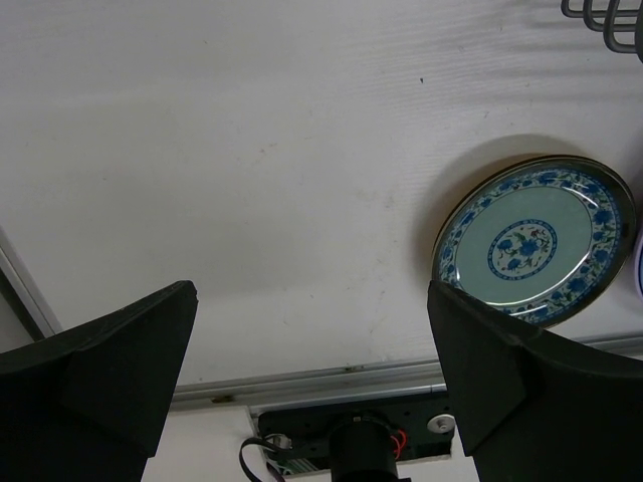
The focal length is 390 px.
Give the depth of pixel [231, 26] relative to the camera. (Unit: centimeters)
About 22.5 cm.

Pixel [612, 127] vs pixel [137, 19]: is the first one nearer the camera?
Nope

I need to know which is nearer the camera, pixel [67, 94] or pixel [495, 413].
Pixel [495, 413] is nearer.

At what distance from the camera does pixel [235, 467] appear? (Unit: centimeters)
Somewhere near 42.7 cm.

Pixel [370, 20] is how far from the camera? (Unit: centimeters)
I'd say 22.6 cm.

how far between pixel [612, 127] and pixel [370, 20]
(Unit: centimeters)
Estimated: 17.9 cm.

